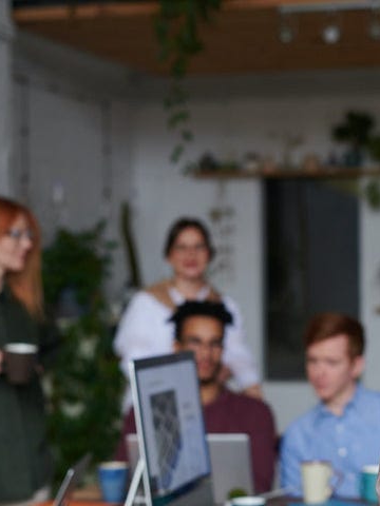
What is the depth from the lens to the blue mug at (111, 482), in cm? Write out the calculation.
Edges: (113, 460), (113, 504)
Physical span across the view ~ 11.7 cm
Apparent span = 504 - 460 = 44 px
Focal length ~ 1060 px
Distance = focal length * physical span / apparent span = 1060 * 11.7 / 44 = 281.9 cm
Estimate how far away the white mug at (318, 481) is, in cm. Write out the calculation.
Edges: (316, 461), (316, 505)
Physical span across the view ~ 12.1 cm
Apparent span = 505 - 461 = 44 px
Distance = focal length * physical span / apparent span = 1060 * 12.1 / 44 = 291.5 cm
